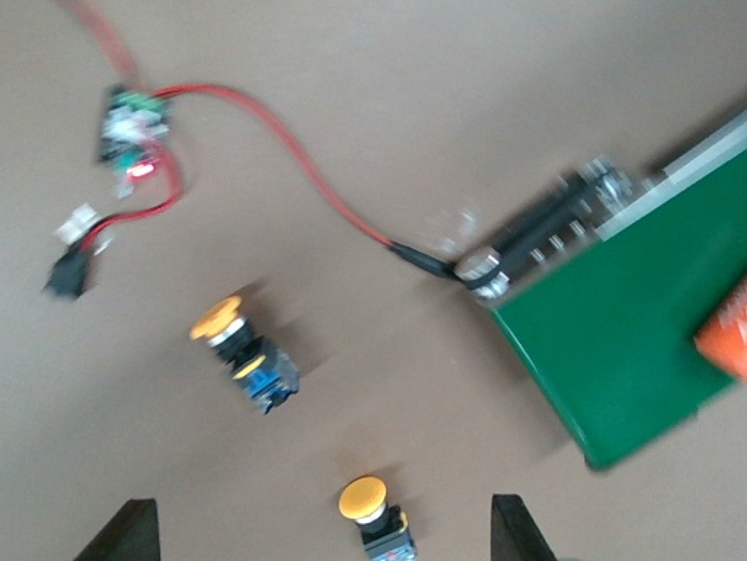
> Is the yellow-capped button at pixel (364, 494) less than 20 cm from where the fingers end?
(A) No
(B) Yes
(A)
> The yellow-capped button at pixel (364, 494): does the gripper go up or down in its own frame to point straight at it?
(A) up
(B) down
(B)
